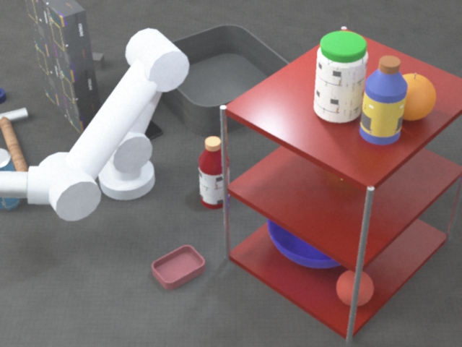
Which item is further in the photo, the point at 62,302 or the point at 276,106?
the point at 62,302

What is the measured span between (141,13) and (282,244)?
1000 millimetres

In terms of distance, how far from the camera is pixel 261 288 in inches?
56.15

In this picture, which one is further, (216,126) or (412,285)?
(216,126)

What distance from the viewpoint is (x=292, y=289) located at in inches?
55.41

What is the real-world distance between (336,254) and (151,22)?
3.748 ft

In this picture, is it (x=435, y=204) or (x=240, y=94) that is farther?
(x=240, y=94)

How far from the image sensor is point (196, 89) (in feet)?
6.24

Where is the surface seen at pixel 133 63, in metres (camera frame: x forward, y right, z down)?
(1.483, -0.189, -0.212)

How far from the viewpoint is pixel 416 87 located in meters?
1.16

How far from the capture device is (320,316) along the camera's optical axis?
4.461ft

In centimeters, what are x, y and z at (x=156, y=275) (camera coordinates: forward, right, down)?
(144.1, -14.1, 19.2)

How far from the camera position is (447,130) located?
1768 millimetres

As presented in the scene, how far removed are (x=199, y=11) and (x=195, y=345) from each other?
1145 millimetres

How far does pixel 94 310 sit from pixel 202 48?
831 mm

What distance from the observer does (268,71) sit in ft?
6.30

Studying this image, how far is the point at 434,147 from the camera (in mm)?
1723
